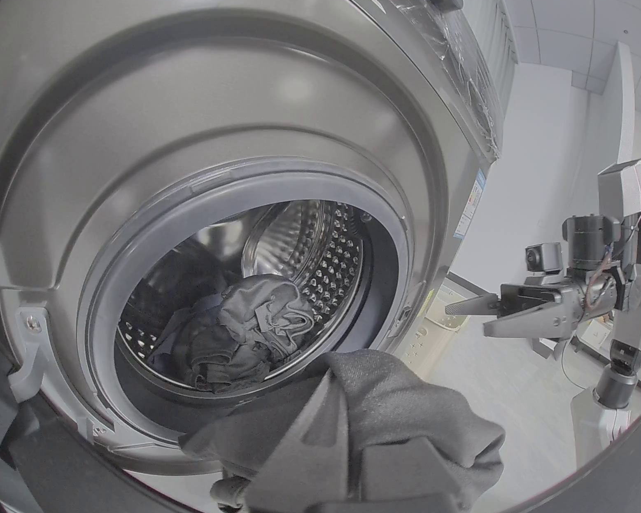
Estimate how far from the lens the spot at (378, 204) is. (Unit: centimeters) 16.2
The spot at (506, 355) is how far from the camera? (Unit: centimeters) 101.5
i need the depth for the spot at (401, 239)
(Unit: centimeters) 20.5
What's the distance to the spot at (365, 181) from the camera position? (Unit: centimeters) 14.5
Taking depth into account, what's the distance between the spot at (378, 204) and the spot at (437, 80)? (Unit: centimeters) 11.7
